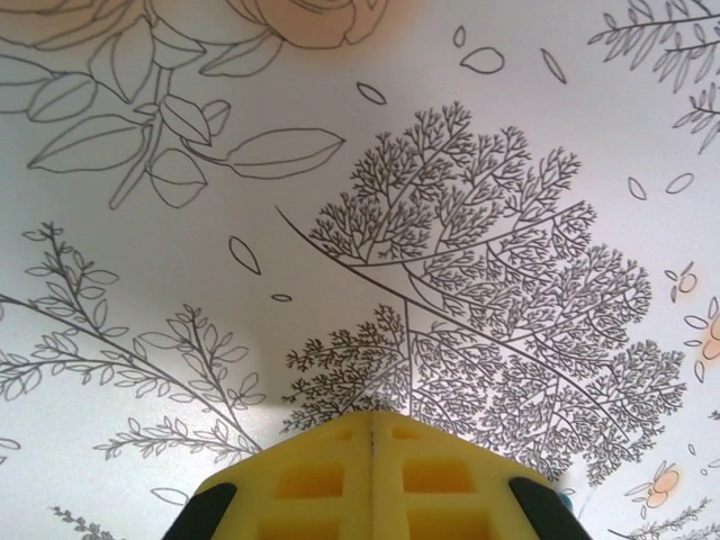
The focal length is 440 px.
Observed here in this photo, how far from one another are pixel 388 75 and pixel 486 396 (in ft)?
0.261

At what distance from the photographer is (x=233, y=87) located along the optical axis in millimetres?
72

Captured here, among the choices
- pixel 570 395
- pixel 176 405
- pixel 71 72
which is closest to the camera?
pixel 71 72

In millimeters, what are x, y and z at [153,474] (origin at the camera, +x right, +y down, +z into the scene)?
(-46, 44, 95)

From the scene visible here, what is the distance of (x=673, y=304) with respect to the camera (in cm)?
11.7

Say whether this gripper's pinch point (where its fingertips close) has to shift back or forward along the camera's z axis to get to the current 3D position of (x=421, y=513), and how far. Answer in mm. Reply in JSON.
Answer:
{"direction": "back", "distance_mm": 37}

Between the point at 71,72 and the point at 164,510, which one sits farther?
the point at 164,510

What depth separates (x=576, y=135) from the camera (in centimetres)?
9.1

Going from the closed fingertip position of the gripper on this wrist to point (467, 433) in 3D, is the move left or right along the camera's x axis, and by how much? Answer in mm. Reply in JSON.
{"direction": "right", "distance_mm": 25}

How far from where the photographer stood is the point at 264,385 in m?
0.094

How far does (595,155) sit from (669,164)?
21mm

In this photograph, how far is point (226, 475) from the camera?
6.5 cm

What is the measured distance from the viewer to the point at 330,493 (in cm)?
7.2

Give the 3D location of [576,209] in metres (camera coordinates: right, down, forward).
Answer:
(0.048, -0.014, 0.098)

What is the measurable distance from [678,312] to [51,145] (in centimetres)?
14.7

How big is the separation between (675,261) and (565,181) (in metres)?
0.043

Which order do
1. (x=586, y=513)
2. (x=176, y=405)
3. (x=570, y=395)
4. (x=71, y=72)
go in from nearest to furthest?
(x=71, y=72) < (x=176, y=405) < (x=570, y=395) < (x=586, y=513)

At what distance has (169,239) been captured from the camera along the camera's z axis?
78 millimetres

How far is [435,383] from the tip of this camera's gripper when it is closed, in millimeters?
21

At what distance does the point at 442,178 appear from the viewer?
0.285 ft

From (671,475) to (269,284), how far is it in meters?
0.152

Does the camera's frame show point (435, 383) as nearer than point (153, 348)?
No

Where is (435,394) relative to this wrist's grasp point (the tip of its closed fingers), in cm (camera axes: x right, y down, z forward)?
(1.6, -0.4, 1.3)

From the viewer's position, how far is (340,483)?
70 mm

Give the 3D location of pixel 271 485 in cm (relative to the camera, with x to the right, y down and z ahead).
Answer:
(-1.4, 3.2, 6.5)

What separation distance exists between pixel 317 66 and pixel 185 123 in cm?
2.4

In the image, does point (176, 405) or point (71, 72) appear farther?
point (176, 405)
